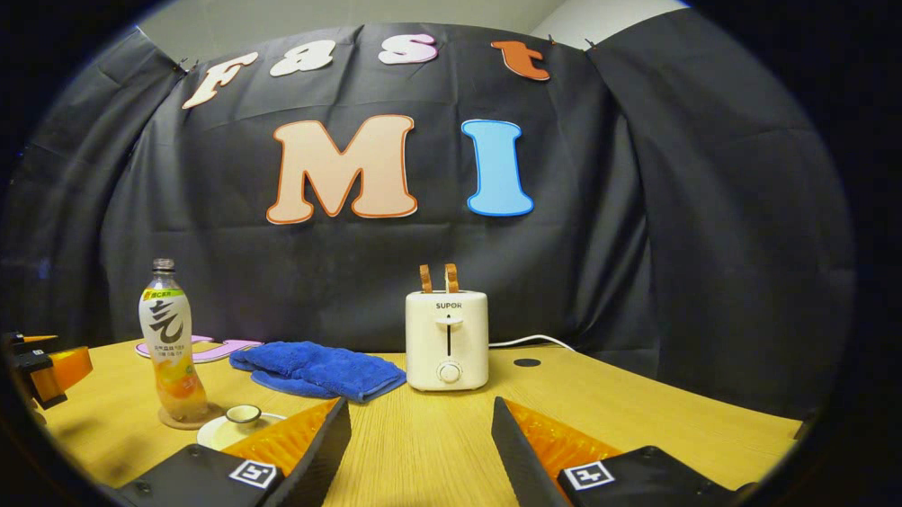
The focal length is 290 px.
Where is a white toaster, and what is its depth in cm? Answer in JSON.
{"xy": [445, 315], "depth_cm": 43.1}
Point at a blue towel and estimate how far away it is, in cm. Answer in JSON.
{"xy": [305, 369], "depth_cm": 46.7}
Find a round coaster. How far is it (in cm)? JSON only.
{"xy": [209, 416], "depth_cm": 26.0}
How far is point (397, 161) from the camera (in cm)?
69.1
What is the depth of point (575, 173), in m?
0.662
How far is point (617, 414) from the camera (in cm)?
27.9
